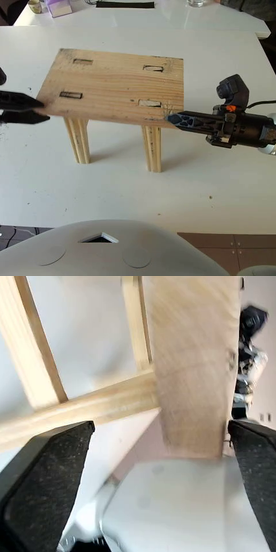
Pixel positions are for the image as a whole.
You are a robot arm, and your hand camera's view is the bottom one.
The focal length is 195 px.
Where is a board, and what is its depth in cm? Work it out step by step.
Location: (191, 361)
Edges: (153, 351), (236, 351)
Apparent span = 236 - 153 = 83 px
True span: about 3.4 cm
Distance = focal length * true span / apparent span = 195 * 3.4 / 83 = 8.0 cm
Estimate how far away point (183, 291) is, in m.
0.075
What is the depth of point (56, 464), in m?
0.068
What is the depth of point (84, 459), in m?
0.091
